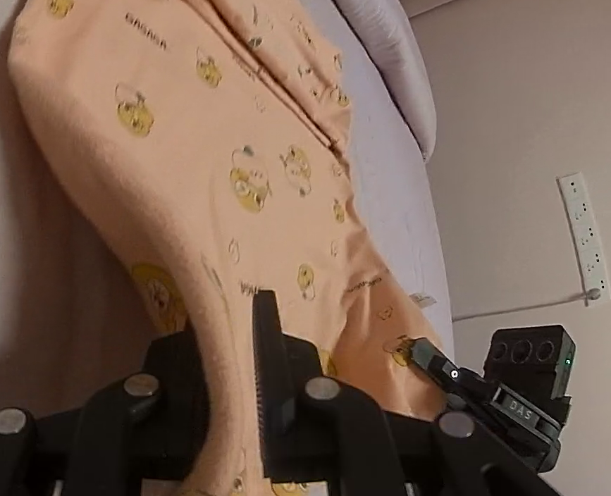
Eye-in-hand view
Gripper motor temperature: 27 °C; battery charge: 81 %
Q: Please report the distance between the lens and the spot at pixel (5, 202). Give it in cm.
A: 12.0 centimetres from the camera.
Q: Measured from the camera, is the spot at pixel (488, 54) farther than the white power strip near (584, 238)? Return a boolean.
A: true
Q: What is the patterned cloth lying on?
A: It is lying on a pale, bed-like surface.
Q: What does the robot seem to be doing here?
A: It seems to be handling a piece of printed fabric, perhaps to fold or straighten it.
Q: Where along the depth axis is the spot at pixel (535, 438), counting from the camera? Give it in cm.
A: Maybe 26.8 centimetres.
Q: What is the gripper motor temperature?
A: 27 °C
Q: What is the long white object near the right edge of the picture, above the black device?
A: It is a white power strip with several sockets.
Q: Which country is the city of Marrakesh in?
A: Marrakesh is in Morocco.
